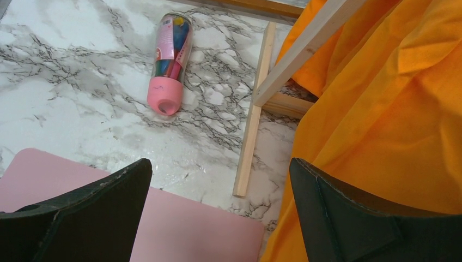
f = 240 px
| range to the pink-capped bottle at pixel (x=170, y=62) from gripper tips | 19.7 cm |
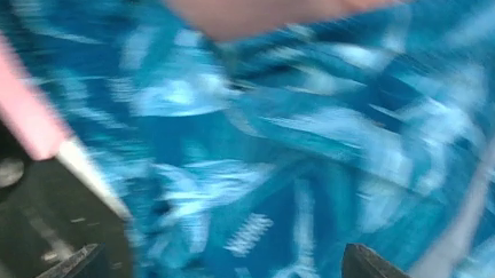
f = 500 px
| range to the shorts at pixel (x=296, y=166) from gripper tips | 11.5 cm |
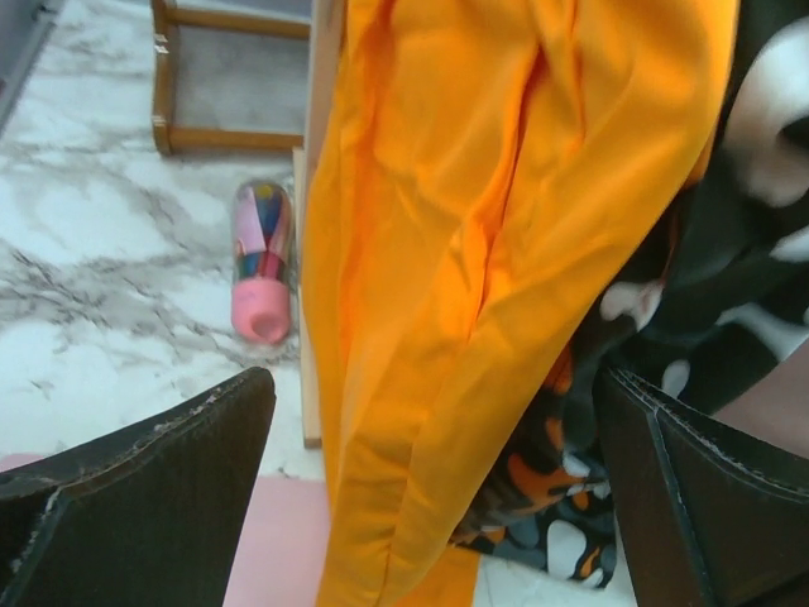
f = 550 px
| range to the hanging orange garment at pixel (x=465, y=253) from gripper tips | 3.5 cm |
